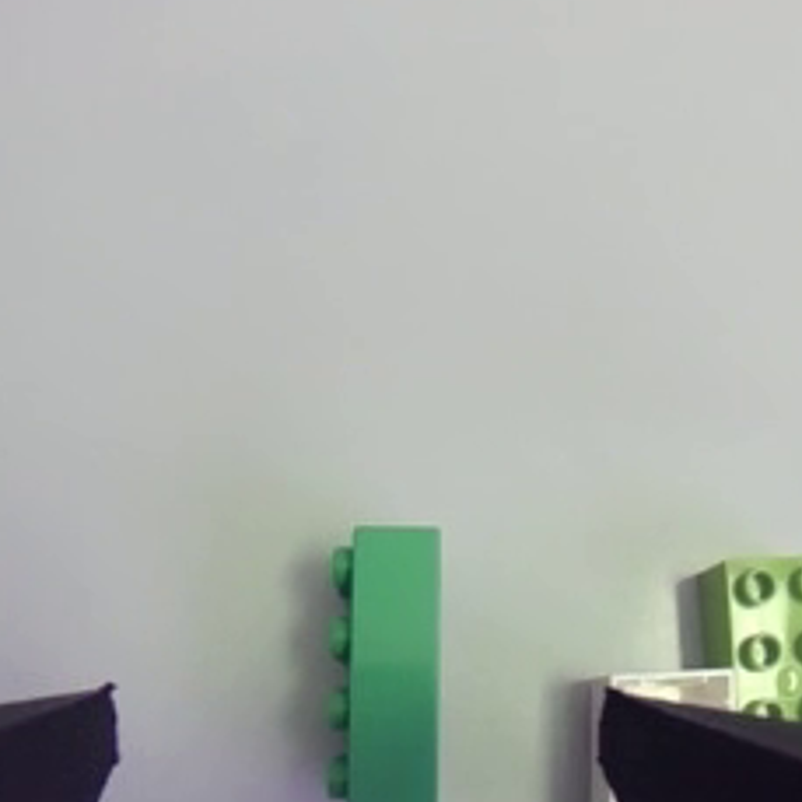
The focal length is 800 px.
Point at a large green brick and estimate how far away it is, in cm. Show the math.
Position in the image: (386, 565)
Edges: (347, 672), (435, 673)
Size in the image = sqrt((435 - 347)^2 + (673 - 672)^2) = 88 px
Actual size ≈ 1.8 cm
Depth = focal length * actual size / size in the image = 800 * 1.8 / 88 = 16.4 cm
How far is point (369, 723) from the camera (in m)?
0.161
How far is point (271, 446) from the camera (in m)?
0.211
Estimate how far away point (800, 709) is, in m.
0.170
